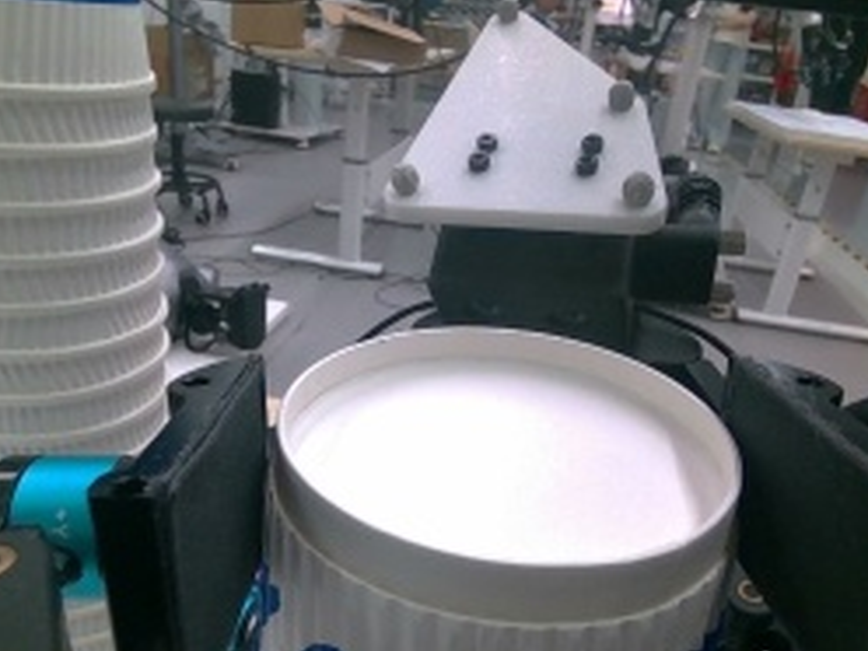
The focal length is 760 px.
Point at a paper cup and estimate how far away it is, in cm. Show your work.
Location: (505, 474)
Opposite edges: (269, 564), (715, 604)
Span in the image = sqrt((715 - 269)^2 + (604 - 564)^2) = 448 px
Real span ≈ 5.1 cm
Distance from the camera = focal length * real span / span in the image = 760 * 5.1 / 448 = 8.7 cm
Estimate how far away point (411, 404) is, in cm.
10.4
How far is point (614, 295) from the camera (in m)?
0.15
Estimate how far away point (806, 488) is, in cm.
8.3
